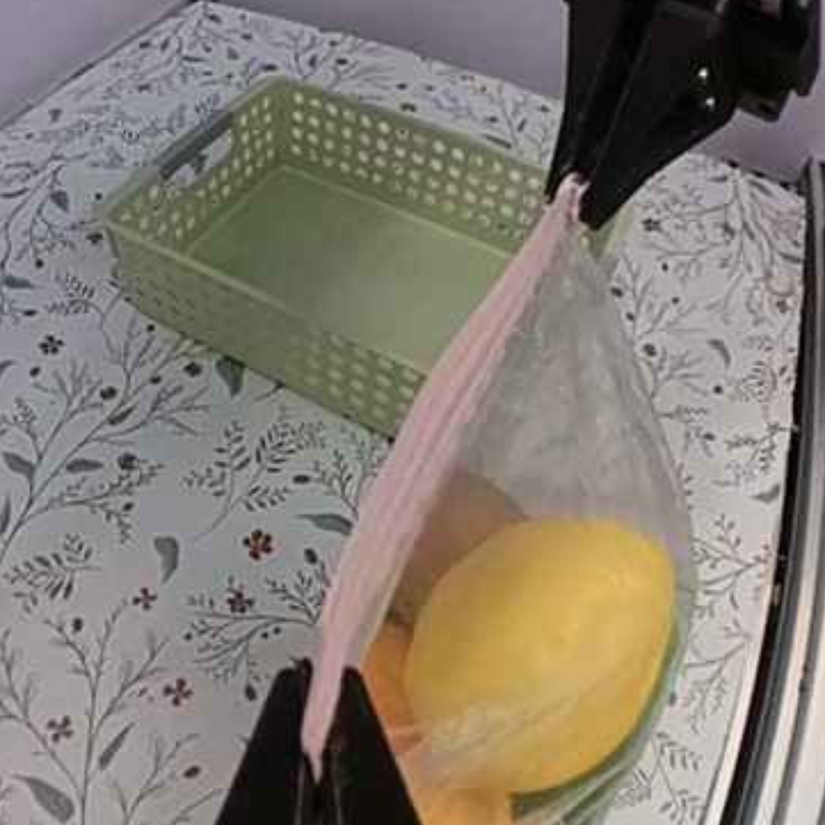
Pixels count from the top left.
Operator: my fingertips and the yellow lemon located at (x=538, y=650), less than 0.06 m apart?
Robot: Nope.
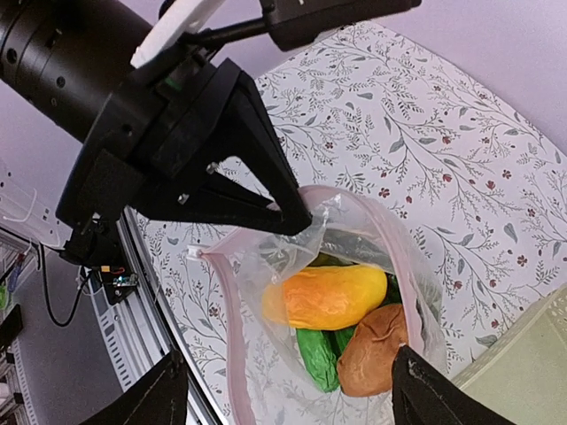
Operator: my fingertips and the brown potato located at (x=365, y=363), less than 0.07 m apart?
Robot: Nope.
